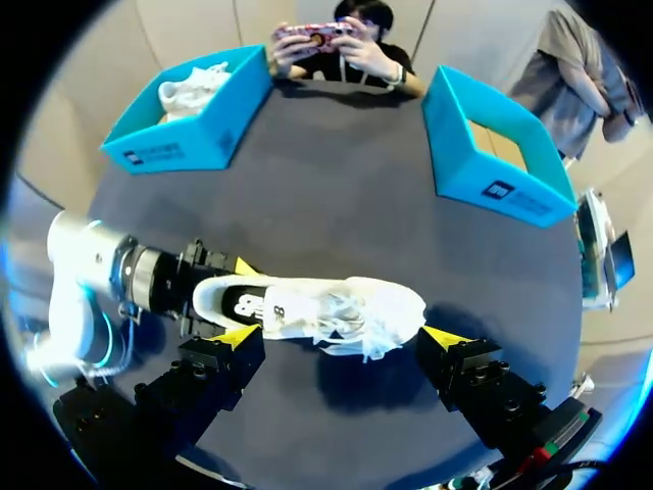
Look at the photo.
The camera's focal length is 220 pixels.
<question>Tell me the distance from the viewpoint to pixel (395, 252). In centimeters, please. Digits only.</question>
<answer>34</answer>
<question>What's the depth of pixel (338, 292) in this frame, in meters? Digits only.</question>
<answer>0.23</answer>
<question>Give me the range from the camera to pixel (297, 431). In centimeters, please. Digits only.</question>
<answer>25</answer>
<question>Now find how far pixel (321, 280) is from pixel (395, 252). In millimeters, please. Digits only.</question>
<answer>150</answer>
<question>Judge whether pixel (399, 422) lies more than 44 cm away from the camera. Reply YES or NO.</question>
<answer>NO</answer>
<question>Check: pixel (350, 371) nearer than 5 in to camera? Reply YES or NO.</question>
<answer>NO</answer>
